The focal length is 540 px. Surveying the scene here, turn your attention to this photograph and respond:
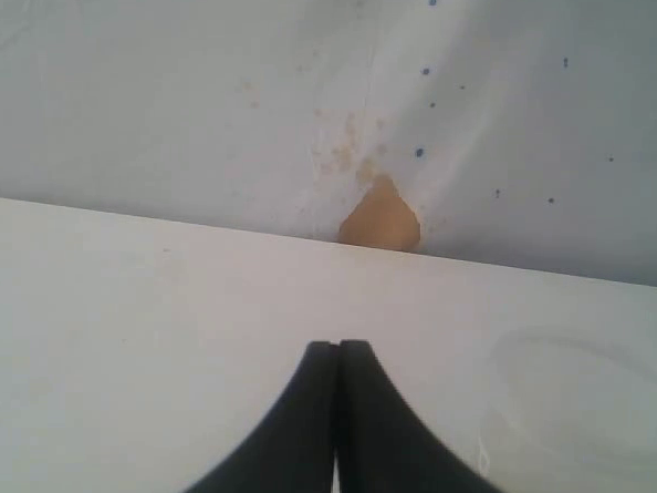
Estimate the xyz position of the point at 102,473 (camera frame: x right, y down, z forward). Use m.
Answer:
(-0.137, 0.137, 0.339)

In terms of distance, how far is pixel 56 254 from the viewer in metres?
0.537

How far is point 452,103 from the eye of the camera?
571 mm

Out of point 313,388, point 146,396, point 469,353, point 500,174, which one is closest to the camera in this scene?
point 313,388

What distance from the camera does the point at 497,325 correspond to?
535 millimetres

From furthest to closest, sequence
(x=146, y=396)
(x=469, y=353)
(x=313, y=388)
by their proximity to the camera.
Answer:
(x=469, y=353) > (x=146, y=396) > (x=313, y=388)

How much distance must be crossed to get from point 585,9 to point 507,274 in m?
0.284

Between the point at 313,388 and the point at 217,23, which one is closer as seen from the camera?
the point at 313,388

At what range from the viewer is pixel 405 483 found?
6.7 centimetres

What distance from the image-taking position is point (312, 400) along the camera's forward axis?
0.089 m

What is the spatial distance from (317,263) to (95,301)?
22.4 cm

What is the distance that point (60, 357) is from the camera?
0.418 m

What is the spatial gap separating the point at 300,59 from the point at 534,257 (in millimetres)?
370

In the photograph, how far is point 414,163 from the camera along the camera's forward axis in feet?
1.997

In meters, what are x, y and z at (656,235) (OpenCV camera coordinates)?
(0.389, -0.014, 0.653)

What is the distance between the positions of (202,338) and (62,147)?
30.6 cm

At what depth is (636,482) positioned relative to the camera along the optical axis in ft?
1.286

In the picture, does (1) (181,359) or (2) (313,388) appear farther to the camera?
(1) (181,359)

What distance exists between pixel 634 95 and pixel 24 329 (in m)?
0.612

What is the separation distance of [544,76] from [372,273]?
269mm

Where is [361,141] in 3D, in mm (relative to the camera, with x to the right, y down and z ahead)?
(36, -116, 595)

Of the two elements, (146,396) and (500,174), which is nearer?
(146,396)

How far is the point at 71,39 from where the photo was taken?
54.4 cm
